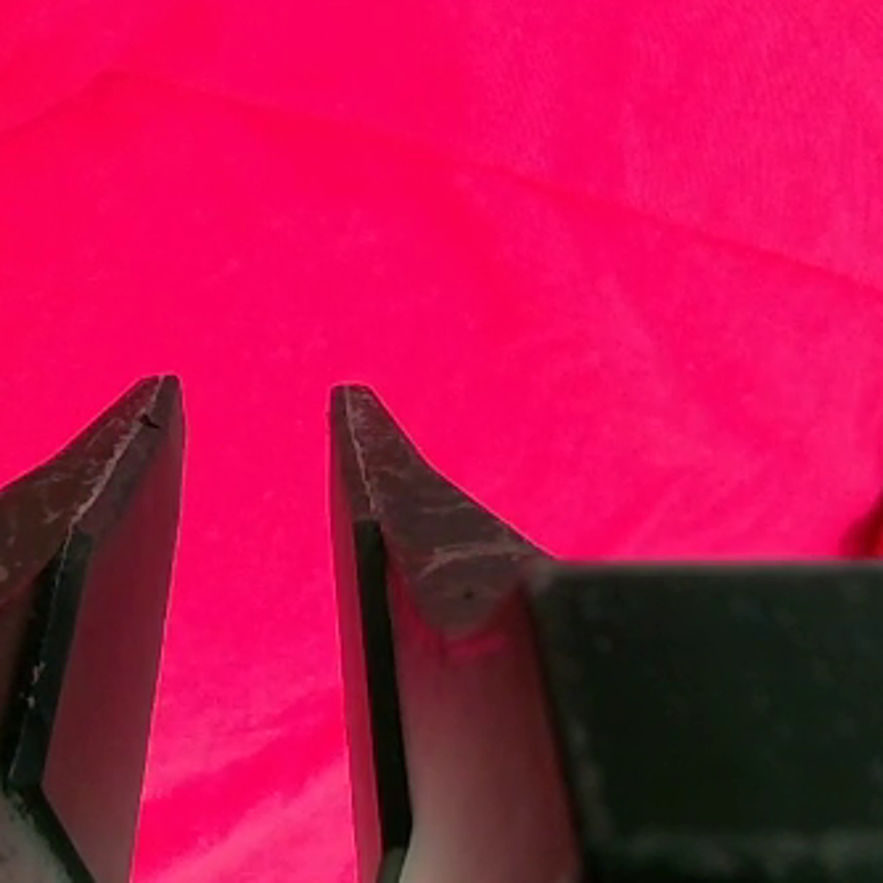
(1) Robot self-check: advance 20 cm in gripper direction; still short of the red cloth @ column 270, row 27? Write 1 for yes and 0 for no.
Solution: 0
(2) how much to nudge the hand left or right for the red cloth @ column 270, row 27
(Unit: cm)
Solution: 0.1 right
